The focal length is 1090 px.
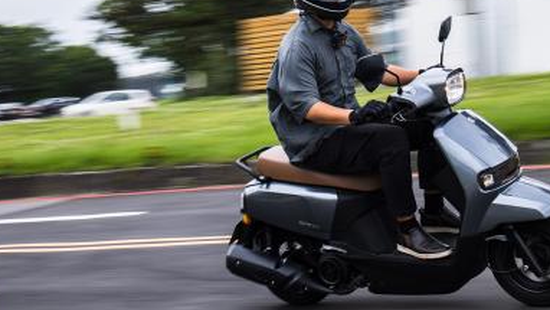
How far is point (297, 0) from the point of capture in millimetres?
6148

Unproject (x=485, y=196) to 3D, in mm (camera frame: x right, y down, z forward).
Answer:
(1103, 219, 5647)

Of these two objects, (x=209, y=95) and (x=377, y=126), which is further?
(x=209, y=95)

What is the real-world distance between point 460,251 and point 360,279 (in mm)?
777

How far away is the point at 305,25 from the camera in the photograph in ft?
20.3

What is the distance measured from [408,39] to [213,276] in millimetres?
22561

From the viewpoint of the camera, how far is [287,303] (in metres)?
6.91

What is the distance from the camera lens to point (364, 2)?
30.2 metres

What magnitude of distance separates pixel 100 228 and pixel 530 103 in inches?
284

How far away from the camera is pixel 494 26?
2750cm

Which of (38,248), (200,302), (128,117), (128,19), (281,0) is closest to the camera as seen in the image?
(200,302)

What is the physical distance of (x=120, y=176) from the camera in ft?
47.1

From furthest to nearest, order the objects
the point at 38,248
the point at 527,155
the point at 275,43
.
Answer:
the point at 275,43
the point at 527,155
the point at 38,248

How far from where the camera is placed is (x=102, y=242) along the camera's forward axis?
32.1 feet

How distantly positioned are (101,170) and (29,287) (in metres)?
6.50

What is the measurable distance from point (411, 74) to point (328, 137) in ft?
2.26

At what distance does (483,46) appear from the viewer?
27.4 metres

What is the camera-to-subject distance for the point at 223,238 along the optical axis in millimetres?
9266

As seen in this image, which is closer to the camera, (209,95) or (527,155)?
(527,155)

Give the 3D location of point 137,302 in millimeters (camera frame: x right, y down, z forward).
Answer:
(-904, 969, 7308)

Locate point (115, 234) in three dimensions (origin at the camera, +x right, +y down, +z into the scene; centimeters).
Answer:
(-146, 73, 1021)

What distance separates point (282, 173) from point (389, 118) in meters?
0.86

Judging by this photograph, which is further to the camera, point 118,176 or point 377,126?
point 118,176
